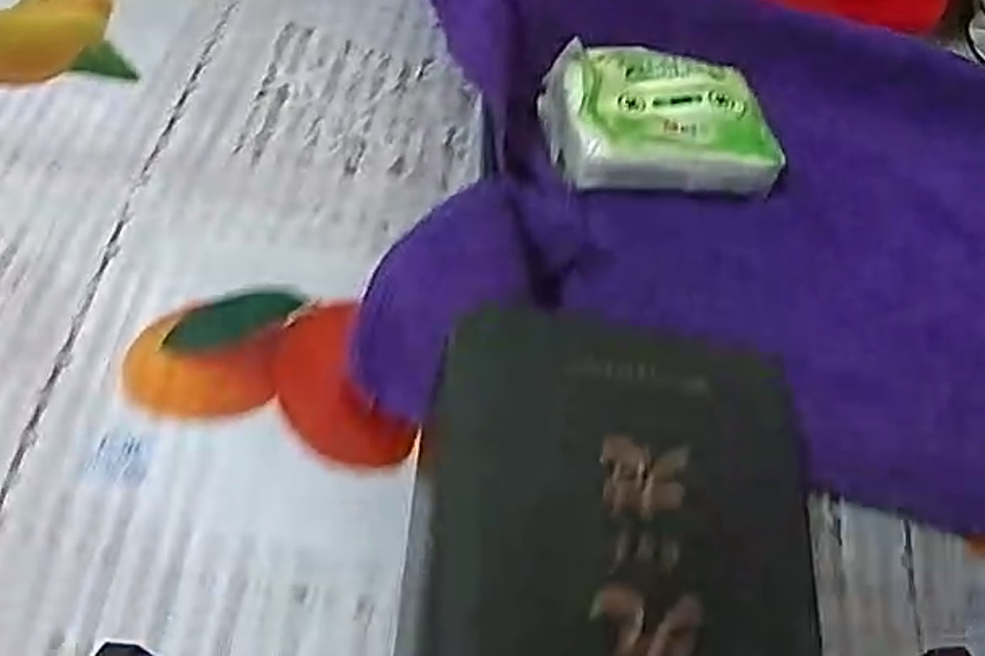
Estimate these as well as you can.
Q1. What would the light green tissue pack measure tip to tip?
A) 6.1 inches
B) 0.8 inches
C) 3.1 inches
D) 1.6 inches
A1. C

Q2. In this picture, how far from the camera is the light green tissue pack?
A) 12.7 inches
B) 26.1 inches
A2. A

